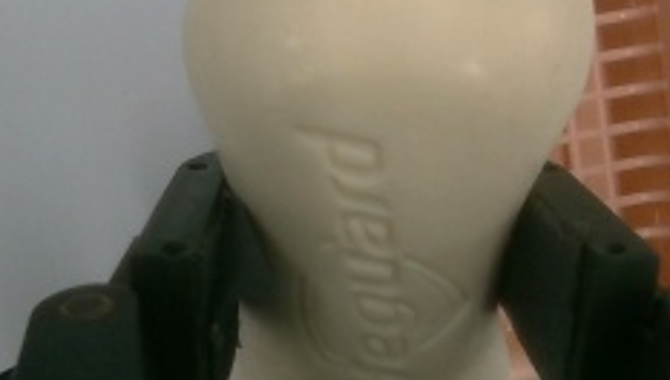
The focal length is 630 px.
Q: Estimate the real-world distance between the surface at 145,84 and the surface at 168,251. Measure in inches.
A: 4.3 inches
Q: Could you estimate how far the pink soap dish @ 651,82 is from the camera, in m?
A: 0.166 metres
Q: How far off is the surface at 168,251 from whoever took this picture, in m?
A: 0.074 metres
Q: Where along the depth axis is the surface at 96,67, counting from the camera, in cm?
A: 16.7 centimetres
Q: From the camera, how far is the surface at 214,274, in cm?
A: 7.8 centimetres
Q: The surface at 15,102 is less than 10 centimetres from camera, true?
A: no
